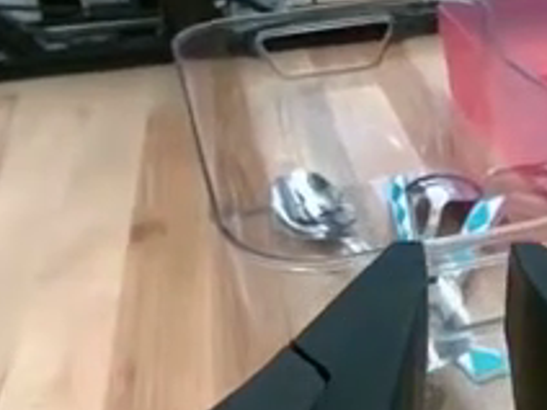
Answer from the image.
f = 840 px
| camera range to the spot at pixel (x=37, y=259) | 47.2 centimeters |
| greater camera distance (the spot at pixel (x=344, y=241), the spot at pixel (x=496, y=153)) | the spot at pixel (x=496, y=153) |
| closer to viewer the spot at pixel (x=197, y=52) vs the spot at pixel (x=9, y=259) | the spot at pixel (x=9, y=259) |
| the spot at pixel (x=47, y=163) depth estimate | 58.2 centimeters |
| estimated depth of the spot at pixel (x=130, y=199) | 52.1 centimeters |
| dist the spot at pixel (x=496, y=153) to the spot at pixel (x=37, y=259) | 27.5 centimeters |
